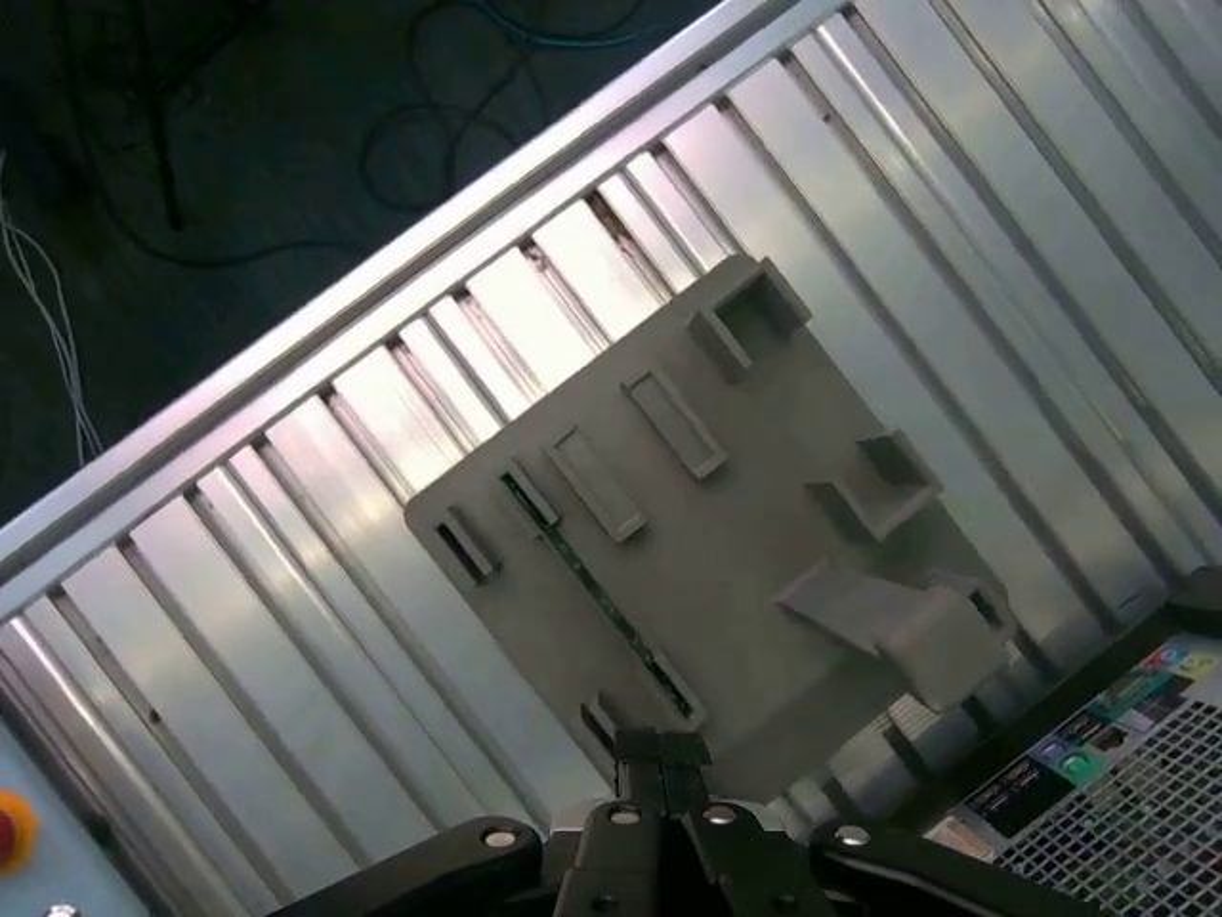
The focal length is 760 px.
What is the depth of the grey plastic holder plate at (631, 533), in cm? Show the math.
Real size ≈ 21.4 cm
Edges: (577, 377), (851, 735)
Size in the image = √((851 - 577)² + (735 - 377)²) = 451 px
Depth = focal length × real size / size in the image = 760 × 21.4 / 451 = 36.1 cm
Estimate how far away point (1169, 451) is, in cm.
37.5
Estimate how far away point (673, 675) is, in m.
0.335
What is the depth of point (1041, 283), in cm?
37.1
